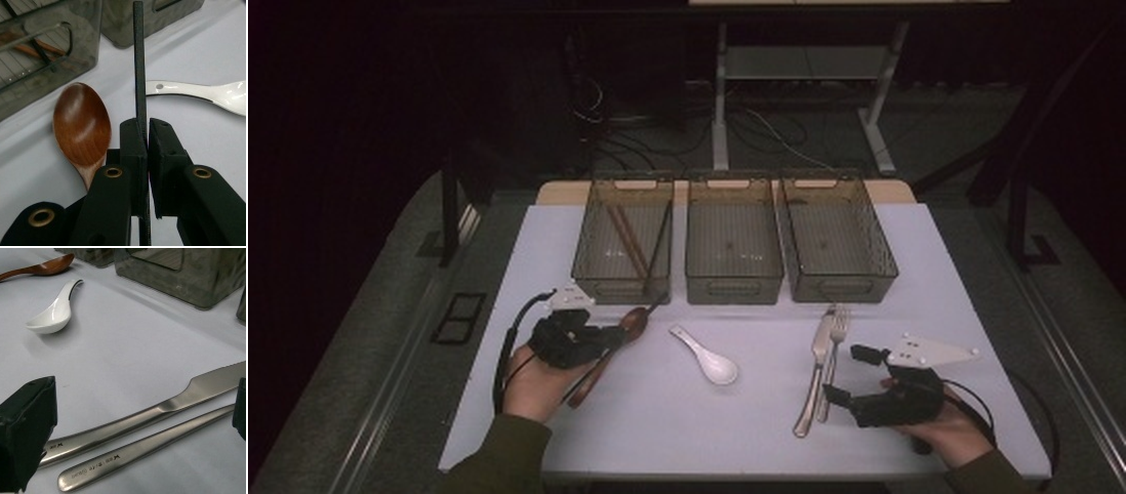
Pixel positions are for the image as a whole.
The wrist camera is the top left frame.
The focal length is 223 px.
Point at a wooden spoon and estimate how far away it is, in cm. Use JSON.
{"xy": [81, 127], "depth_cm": 16.6}
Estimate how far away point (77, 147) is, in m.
0.159
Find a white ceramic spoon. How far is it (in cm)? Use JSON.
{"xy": [235, 95], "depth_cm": 21.0}
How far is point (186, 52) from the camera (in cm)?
24.3
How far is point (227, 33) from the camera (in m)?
0.272
